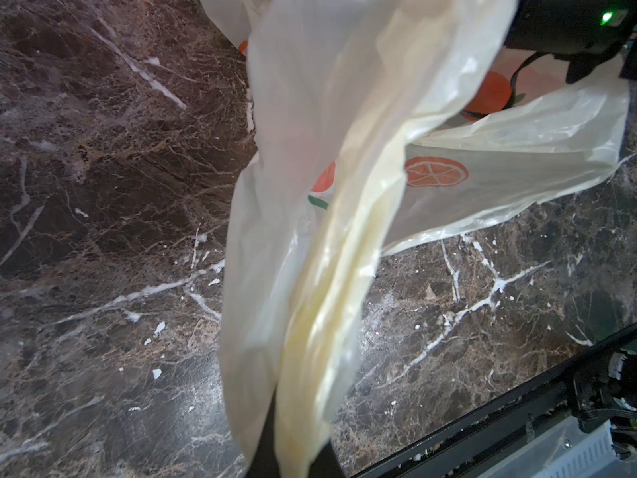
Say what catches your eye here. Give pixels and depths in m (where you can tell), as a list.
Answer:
- printed orange slice (436,172)
- bag (332,165)
- desk (83,207): 0.177 m

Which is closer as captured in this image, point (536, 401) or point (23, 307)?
point (23, 307)

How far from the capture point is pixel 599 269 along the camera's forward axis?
41.8cm

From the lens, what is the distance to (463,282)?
316mm

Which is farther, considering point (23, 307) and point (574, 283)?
point (574, 283)

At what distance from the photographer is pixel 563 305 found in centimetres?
38.1

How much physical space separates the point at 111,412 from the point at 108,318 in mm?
61

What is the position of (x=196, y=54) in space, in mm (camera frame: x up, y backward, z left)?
(148, -216, 105)

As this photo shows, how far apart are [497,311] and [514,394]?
9.0cm

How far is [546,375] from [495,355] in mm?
89

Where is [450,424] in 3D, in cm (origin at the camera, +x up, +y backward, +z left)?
(-17.8, -29.5, -13.4)

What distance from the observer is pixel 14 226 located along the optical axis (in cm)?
16.1

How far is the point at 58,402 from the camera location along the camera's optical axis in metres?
0.166

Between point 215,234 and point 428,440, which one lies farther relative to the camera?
point 428,440

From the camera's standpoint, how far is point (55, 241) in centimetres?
17.0

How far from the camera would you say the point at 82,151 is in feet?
0.588

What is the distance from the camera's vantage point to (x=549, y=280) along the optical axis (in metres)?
0.374

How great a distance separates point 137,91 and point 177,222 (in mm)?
102
